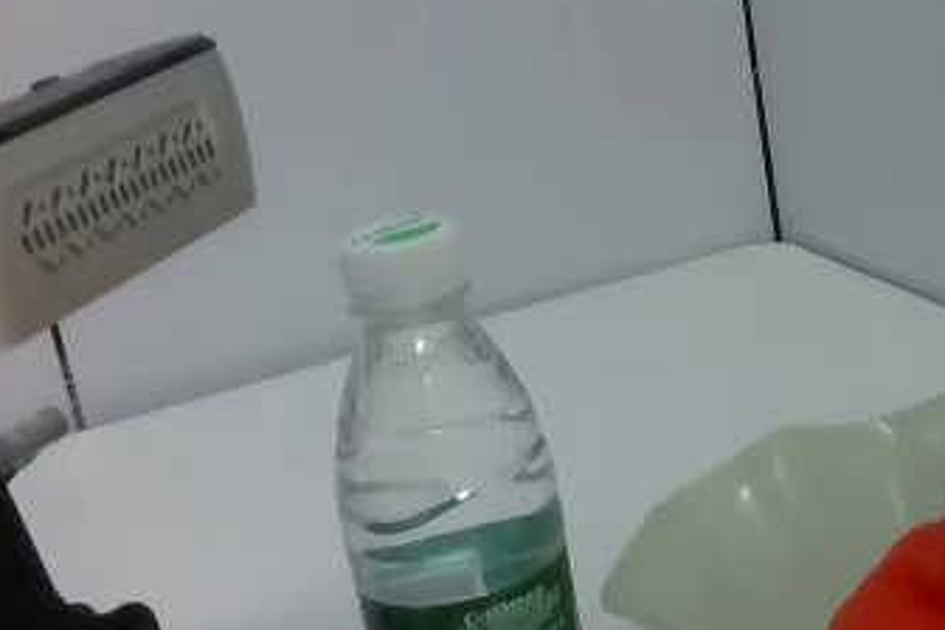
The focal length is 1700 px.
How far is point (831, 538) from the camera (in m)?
0.580
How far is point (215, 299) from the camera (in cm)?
88.8
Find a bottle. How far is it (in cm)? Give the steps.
Location: (448, 485)
Endpoints: (351, 557), (561, 518)
Apparent size = √((561 − 351)² + (557 − 518)²) = 214 px
Actual size ≈ 5.7 cm
Depth = focal length × actual size / apparent size = 1700 × 5.7 / 214 = 45.3 cm
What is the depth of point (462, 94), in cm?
91.5
